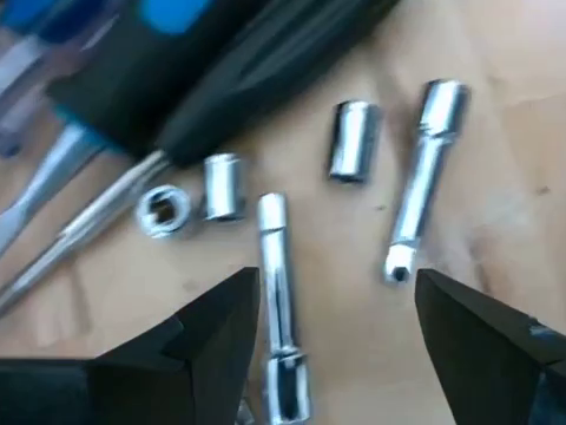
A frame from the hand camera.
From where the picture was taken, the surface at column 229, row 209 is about 4.9 in away.
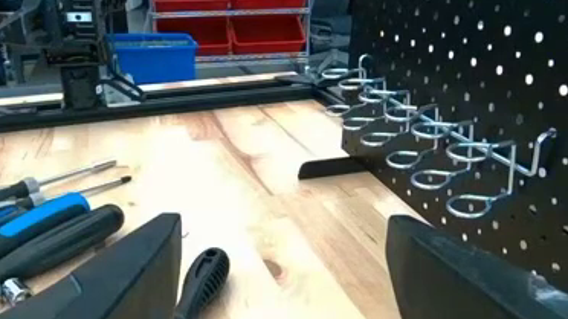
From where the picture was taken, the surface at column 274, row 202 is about 19.4 in away.
